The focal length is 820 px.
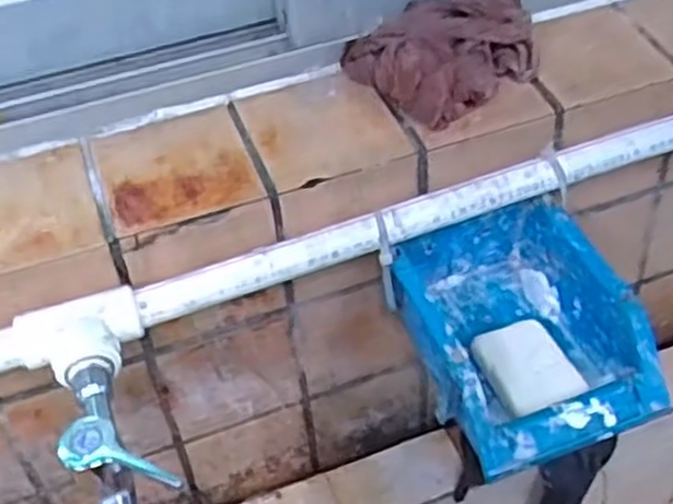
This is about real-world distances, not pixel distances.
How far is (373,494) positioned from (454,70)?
34.2 cm

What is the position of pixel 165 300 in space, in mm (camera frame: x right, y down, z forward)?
(-107, 30, 512)

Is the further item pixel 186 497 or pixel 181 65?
pixel 186 497

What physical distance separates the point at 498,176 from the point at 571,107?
74 mm

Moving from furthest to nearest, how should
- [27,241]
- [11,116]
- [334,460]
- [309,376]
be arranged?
[334,460]
[309,376]
[11,116]
[27,241]

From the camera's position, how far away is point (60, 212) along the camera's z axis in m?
0.516

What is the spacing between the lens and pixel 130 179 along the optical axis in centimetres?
53.1

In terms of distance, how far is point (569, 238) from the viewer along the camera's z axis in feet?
1.849

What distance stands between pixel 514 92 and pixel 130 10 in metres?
0.277

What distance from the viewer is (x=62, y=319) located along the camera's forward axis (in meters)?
0.496

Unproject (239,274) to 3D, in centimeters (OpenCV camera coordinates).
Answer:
(-6.2, 1.5, 52.4)

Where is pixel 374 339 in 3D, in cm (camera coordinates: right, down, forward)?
(3.0, 6.9, 65.0)

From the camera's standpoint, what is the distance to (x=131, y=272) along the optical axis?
519 mm

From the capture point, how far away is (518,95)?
0.585 meters

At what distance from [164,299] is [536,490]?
40.2cm

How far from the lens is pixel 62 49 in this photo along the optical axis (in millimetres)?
574

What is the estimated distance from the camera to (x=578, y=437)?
51.7 centimetres

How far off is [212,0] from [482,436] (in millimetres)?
351

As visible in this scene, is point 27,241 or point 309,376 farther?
point 309,376

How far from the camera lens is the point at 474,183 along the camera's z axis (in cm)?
55.7

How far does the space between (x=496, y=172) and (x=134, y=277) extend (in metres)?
0.251

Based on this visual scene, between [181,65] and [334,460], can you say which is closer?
[181,65]

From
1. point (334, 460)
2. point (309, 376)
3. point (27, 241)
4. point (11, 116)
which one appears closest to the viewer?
point (27, 241)
